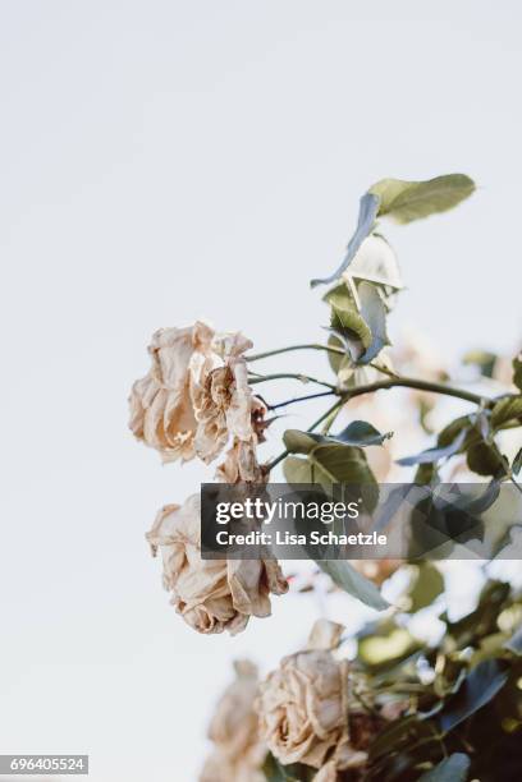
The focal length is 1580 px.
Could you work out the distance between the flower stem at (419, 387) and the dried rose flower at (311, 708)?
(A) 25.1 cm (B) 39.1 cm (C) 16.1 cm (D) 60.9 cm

(C) 16.1 cm

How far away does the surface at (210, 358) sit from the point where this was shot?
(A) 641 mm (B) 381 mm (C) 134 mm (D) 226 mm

(A) 641 mm

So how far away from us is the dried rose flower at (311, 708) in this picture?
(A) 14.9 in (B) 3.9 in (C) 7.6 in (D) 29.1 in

(D) 29.1 in

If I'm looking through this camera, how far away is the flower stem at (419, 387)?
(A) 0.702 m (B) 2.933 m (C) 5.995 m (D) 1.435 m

(A) 0.702 m

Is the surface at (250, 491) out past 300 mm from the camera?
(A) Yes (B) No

(A) Yes

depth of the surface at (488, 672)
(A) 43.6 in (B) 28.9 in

(B) 28.9 in

